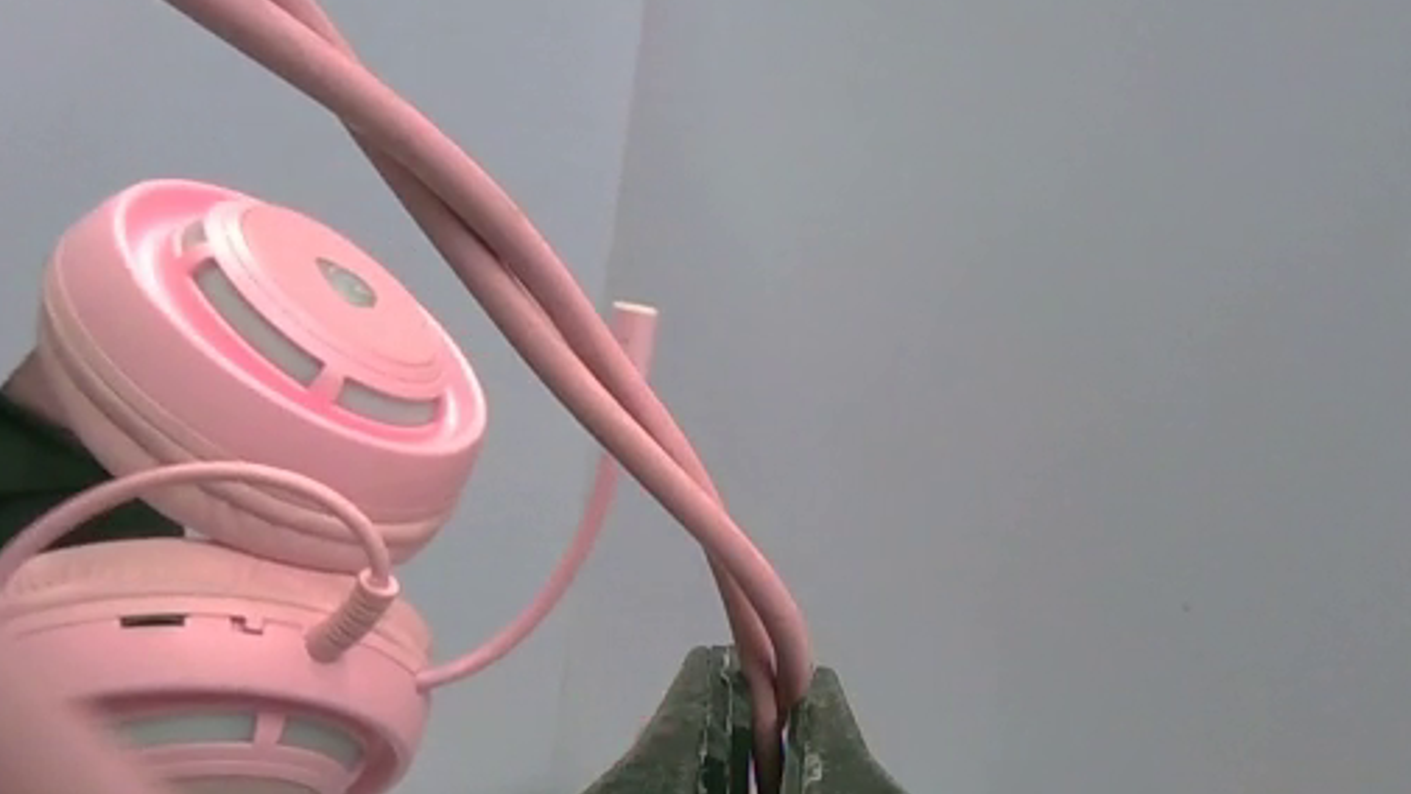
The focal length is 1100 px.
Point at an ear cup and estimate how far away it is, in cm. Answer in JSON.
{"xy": [169, 636], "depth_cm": 22.3}
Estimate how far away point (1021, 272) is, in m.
0.70
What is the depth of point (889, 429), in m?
0.79
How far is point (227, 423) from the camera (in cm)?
23.2
